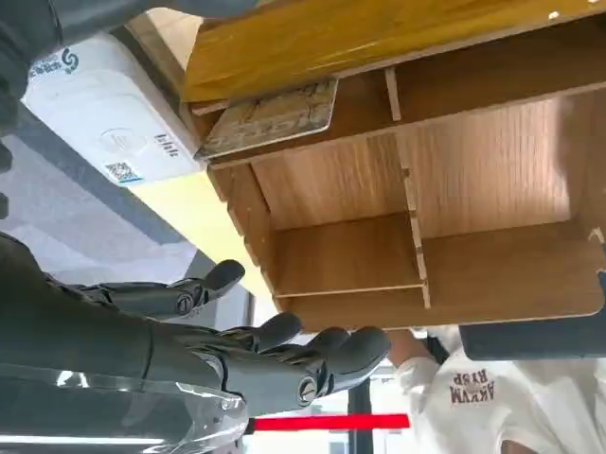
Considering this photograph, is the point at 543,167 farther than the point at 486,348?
No

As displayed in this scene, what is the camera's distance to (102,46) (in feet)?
0.707

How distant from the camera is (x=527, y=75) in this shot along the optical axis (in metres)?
0.177

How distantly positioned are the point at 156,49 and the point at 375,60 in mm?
147

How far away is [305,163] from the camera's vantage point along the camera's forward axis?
0.256 m

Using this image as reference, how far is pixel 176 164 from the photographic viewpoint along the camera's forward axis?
0.295 metres

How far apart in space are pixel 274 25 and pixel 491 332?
386 millimetres

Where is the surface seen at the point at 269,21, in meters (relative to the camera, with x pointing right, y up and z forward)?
(-0.017, 0.101, 0.201)

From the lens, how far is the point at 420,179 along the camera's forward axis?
0.254 meters

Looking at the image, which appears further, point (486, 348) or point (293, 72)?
point (486, 348)

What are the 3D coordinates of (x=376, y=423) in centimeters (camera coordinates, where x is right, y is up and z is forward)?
(25.9, -70.0, 146.0)

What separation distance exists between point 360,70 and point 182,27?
124 mm

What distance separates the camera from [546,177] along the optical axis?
24.3 cm

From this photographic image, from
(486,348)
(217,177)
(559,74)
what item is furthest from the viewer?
(486,348)

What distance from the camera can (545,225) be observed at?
26.3 cm

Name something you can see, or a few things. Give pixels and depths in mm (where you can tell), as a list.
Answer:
- white sensor box (109,124): 259 mm
- patterned card (270,118)

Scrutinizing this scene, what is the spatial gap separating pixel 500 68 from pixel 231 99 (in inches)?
4.77

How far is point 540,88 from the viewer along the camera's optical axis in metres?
0.171
